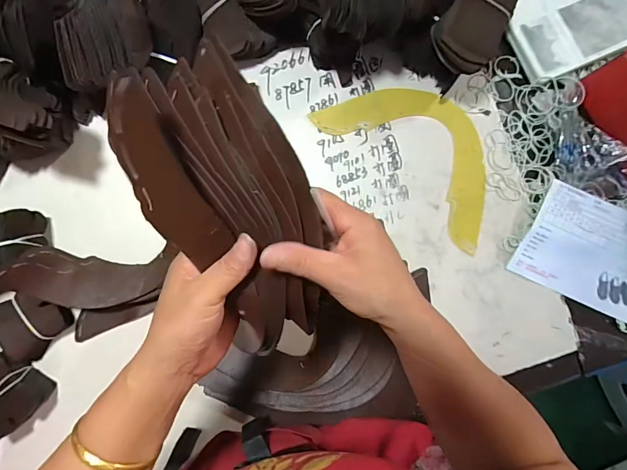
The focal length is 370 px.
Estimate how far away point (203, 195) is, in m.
0.253
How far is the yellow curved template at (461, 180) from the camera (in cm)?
55.7
